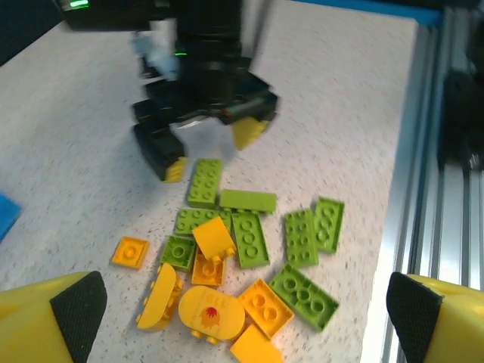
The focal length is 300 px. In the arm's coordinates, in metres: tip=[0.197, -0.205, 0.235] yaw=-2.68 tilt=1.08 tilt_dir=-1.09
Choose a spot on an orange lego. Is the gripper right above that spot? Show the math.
Orange lego: pixel (131, 249)
Going straight down, the gripper lands at: (255, 350)
Offset right in the picture: about -0.139 m
Offset up in the picture: about 0.098 m
Picture right, in the arm's axes = (cos(yaw), sin(yaw)) = (cos(-2.68), sin(-2.68)) = (-0.895, -0.445)
Picture up, in the arm's axes = (-sin(yaw), cos(yaw)) = (0.445, -0.895)
Move = offset right * picture right + offset up * picture up = -0.139 * (-0.895, -0.445) + 0.098 * (0.445, -0.895) = (0.168, -0.026) m
New position = tip + move = (0.197, -0.205) + (0.168, -0.026) = (0.365, -0.231) m
Length of the move = sqrt(0.168^2 + (-0.026)^2) = 0.170 m
Lined up (within 0.02 m)? 0.170 >= 0.02, so no
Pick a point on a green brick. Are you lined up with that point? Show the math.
Green brick: pixel (299, 293)
Going straight down, the gripper lands at: (255, 350)
Offset right in the picture: about 0.044 m
Offset up in the picture: about 0.050 m
Picture right, in the arm's axes = (cos(yaw), sin(yaw)) = (cos(-2.68), sin(-2.68)) = (-0.895, -0.445)
Picture up, in the arm's axes = (-sin(yaw), cos(yaw)) = (0.445, -0.895)
Move = offset right * picture right + offset up * picture up = 0.044 * (-0.895, -0.445) + 0.050 * (0.445, -0.895) = (-0.017, -0.064) m
New position = tip + move = (0.197, -0.205) + (-0.017, -0.064) = (0.180, -0.269) m
Length of the move = sqrt((-0.017)^2 + (-0.064)^2) = 0.066 m
Lined up (within 0.02 m)? 0.066 >= 0.02, so no
